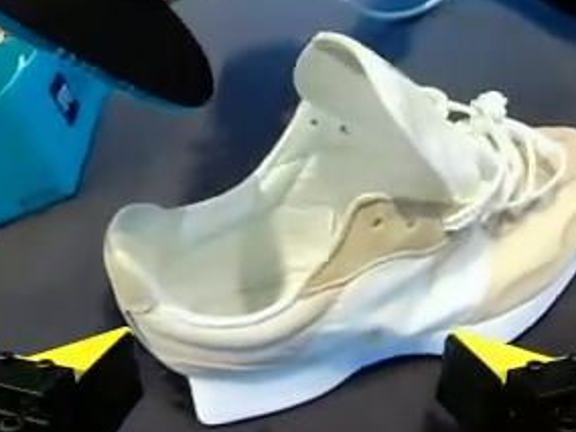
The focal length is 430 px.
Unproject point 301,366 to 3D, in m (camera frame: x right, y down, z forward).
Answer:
(0.006, 0.072, 0.198)

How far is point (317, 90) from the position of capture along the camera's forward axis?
180mm

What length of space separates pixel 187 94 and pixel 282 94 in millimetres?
329

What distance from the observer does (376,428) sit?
19.9 centimetres

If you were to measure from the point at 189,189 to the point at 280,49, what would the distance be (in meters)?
0.269

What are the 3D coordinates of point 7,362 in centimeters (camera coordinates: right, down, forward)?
(-5.7, 3.2, 7.1)

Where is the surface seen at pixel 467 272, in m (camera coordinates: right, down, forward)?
(0.082, 0.027, 0.184)

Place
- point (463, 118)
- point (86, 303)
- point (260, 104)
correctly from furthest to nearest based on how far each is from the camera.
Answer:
point (260, 104) > point (86, 303) > point (463, 118)

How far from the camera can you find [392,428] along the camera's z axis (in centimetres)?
19.7

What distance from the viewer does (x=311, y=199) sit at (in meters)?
0.228

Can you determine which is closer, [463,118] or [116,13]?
[116,13]

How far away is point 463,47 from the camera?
1.418ft

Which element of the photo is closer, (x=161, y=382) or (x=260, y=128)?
(x=161, y=382)

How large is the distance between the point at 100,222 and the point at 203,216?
0.208m

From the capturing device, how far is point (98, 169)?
1.465 ft

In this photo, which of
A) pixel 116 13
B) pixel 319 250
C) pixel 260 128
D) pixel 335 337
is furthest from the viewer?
pixel 260 128

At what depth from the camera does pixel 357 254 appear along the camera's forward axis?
6.18 inches

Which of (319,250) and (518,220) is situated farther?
(319,250)

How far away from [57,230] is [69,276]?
77 millimetres

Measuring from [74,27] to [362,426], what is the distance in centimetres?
21.5

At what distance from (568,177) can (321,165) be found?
135mm

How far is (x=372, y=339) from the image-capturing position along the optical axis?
0.619 ft

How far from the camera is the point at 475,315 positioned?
0.191 metres
